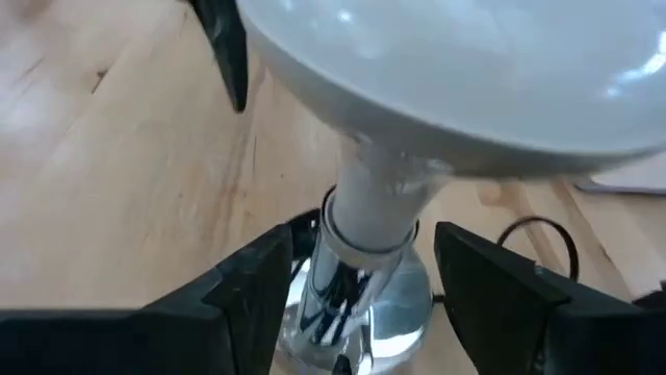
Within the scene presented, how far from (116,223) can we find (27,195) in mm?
56

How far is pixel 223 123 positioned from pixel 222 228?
9.6 cm

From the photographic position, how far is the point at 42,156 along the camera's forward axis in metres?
0.218

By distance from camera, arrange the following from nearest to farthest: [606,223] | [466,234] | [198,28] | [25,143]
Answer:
[466,234]
[25,143]
[606,223]
[198,28]

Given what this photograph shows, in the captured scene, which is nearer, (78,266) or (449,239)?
(449,239)

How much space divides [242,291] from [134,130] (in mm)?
229

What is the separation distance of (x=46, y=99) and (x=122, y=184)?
0.105 metres

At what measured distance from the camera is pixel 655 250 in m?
0.251

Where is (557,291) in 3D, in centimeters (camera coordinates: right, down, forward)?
(4.3, 2.0, 6.3)

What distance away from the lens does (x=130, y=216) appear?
0.206 meters

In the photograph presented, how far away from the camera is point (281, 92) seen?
30.2 cm

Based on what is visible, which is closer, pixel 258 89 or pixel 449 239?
pixel 449 239

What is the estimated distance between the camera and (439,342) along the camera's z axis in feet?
0.615

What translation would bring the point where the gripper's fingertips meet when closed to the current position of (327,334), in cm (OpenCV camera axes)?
(-1.2, 5.1, 5.1)

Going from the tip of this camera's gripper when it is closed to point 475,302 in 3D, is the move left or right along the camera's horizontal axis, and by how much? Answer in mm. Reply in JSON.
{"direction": "right", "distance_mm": 25}

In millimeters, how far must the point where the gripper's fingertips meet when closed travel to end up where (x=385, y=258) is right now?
20

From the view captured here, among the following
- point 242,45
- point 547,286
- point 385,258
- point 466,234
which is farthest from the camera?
point 242,45

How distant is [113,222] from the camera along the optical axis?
0.202 metres

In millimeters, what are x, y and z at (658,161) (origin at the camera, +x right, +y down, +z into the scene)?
(293, -22, 300)

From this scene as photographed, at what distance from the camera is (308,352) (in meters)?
0.161

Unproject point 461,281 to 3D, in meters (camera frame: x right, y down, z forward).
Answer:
(0.035, 0.025, 0.089)

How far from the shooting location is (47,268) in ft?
0.585

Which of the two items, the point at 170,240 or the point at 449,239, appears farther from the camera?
the point at 170,240

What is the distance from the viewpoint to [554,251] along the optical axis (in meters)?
0.242

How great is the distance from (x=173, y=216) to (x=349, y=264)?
135mm

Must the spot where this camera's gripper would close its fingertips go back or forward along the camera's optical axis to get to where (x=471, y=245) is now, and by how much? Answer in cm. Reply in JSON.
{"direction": "back", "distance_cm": 2.3}

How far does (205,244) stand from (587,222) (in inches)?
11.07
